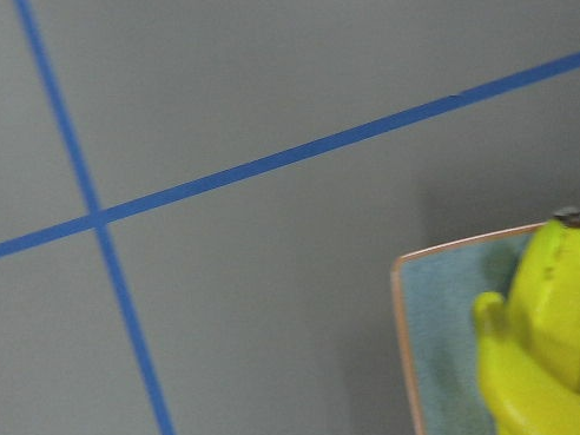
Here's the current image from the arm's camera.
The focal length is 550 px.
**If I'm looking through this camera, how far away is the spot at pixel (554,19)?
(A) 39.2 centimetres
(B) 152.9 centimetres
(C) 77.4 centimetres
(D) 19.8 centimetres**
A

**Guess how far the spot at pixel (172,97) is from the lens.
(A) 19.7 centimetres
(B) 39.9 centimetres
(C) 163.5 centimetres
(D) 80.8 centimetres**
B

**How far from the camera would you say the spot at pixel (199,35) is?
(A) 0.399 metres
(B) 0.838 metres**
A

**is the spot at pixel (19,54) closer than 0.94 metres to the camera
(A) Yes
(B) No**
A

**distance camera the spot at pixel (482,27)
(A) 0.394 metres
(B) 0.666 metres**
A

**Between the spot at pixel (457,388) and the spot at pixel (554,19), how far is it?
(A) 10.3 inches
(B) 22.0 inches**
A

